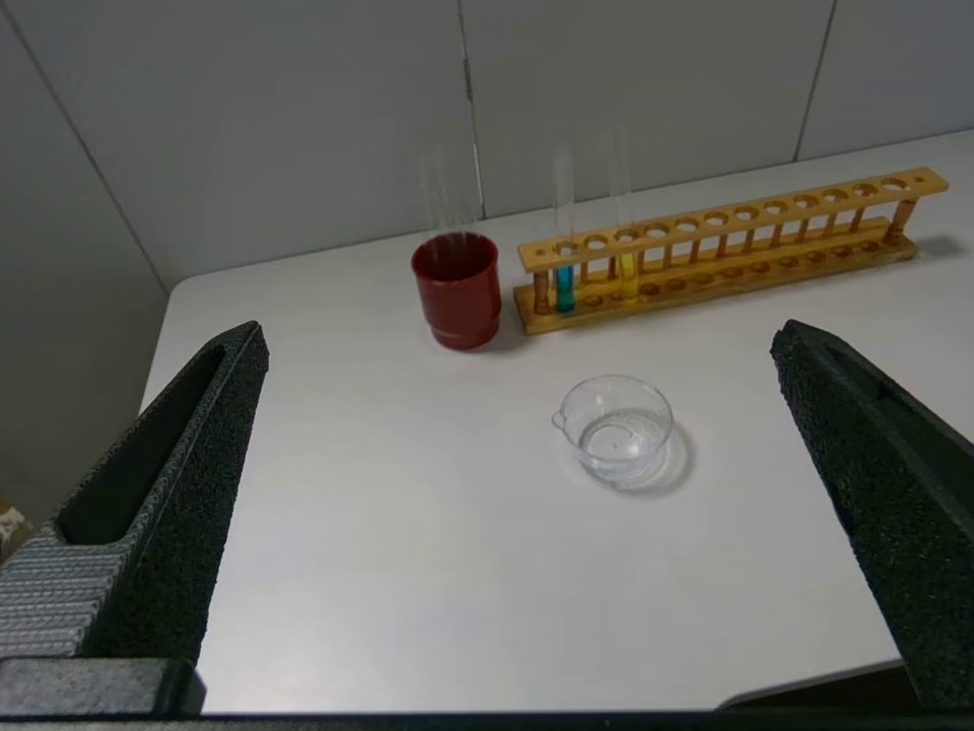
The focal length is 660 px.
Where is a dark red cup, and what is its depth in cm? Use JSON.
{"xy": [455, 260], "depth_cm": 63.7}
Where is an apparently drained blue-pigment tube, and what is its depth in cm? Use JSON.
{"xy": [567, 270], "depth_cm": 61.2}
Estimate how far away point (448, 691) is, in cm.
42.0
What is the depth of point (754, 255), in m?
0.645
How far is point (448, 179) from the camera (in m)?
0.763
